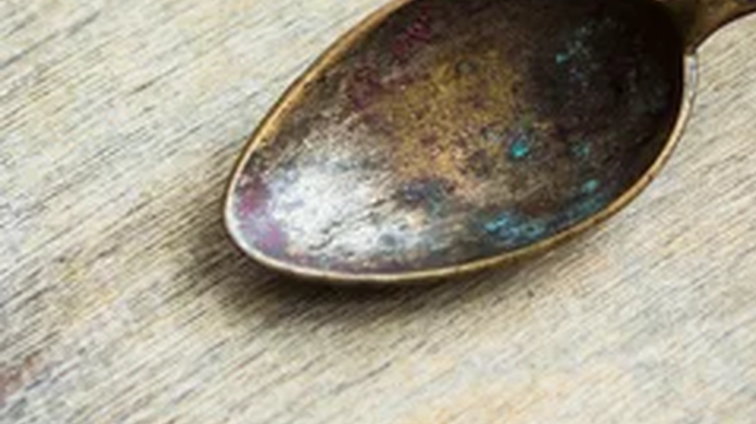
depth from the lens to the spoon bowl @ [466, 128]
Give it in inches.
12.2 inches
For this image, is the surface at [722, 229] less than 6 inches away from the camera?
No
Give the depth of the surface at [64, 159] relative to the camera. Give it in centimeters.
31.8 centimeters
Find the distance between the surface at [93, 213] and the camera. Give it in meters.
0.314 meters
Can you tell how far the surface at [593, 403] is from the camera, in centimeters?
30.2 centimeters
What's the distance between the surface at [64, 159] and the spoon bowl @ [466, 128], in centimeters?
4.2 centimeters
